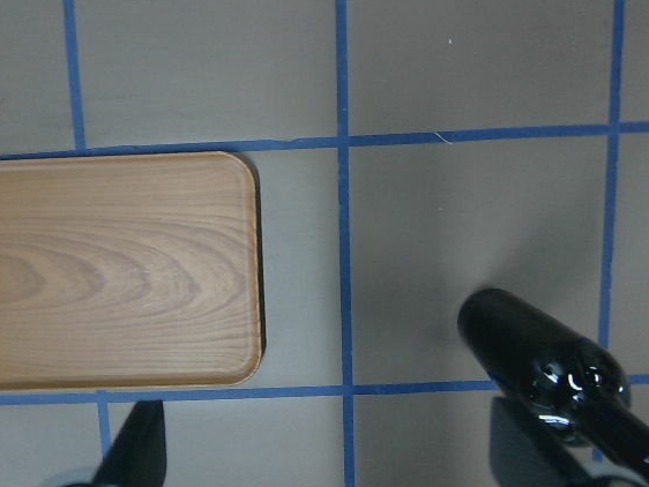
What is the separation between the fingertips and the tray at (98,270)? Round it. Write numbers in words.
forty centimetres

